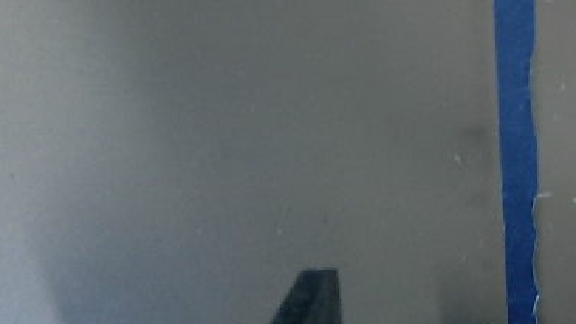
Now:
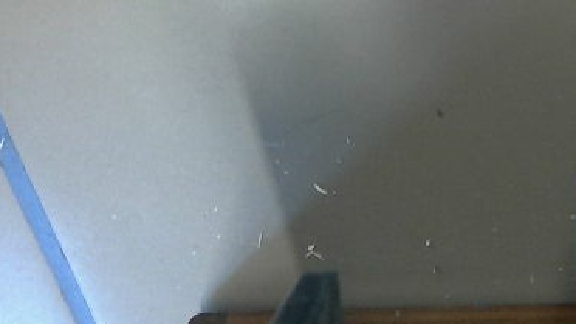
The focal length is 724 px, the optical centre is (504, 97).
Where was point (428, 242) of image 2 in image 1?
out of view
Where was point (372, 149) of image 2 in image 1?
out of view
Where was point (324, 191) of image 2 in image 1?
out of view
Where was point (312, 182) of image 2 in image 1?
out of view
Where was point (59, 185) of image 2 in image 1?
out of view
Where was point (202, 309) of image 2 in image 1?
out of view
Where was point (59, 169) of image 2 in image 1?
out of view
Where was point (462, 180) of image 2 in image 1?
out of view
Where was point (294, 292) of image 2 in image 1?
on the gripper
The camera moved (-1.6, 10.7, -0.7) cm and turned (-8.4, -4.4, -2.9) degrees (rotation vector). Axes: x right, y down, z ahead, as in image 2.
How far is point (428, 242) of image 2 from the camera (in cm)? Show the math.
In image 1: out of view, so can't triangulate
Estimated depth ~ 30.8 cm
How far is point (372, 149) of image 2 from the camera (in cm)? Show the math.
In image 1: out of view, so can't triangulate
Estimated depth ~ 28.4 cm
